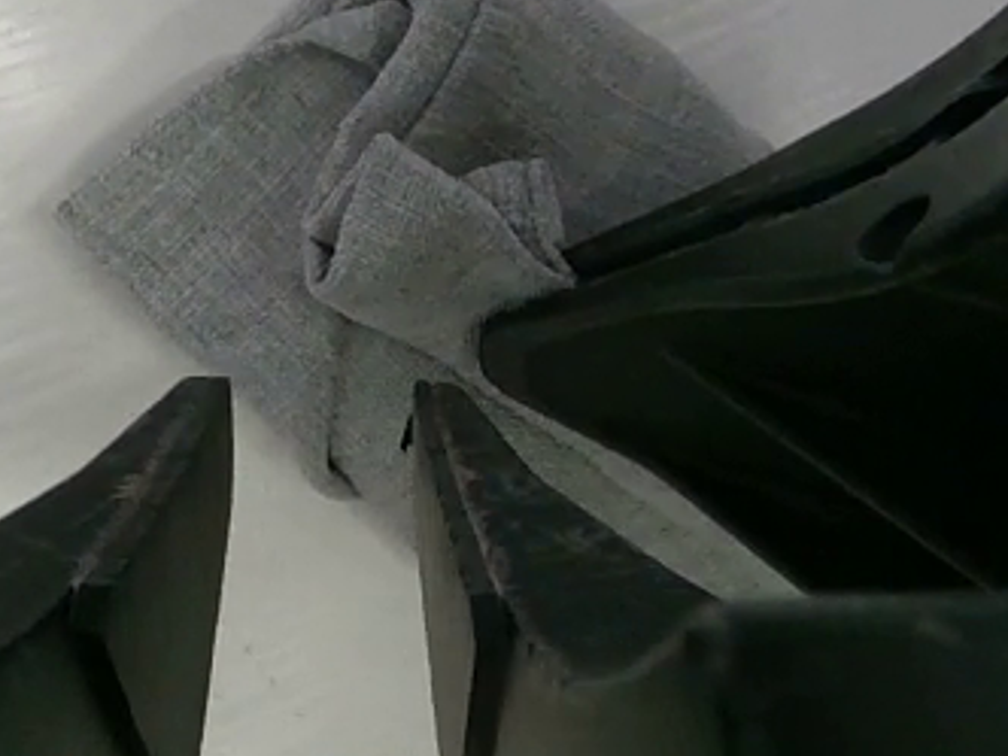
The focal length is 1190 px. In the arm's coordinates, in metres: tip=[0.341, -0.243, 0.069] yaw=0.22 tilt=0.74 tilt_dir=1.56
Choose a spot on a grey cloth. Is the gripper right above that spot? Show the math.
Grey cloth: at (381, 180)
Where the gripper would land: (274, 322)
Offset right in the image ≈ 0.011 m
Offset up in the image ≈ 0.026 m
Image right, in the arm's axes = (cos(yaw), sin(yaw)) = (cos(0.22), sin(0.22)) = (0.976, 0.218)
Image up, in the arm's axes = (-sin(yaw), cos(yaw)) = (-0.218, 0.976)
Move = offset right × image right + offset up × image up = 0.011 × (0.976, 0.218) + 0.026 × (-0.218, 0.976) = (0.005, 0.028) m
Target = tip + move = (0.341, -0.243) + (0.005, 0.028) = (0.346, -0.215) m
Distance to move = √(0.005² + 0.028²) = 0.028 m
Lined up (within 0.02 m)? 0.028 ≥ 0.02, so no
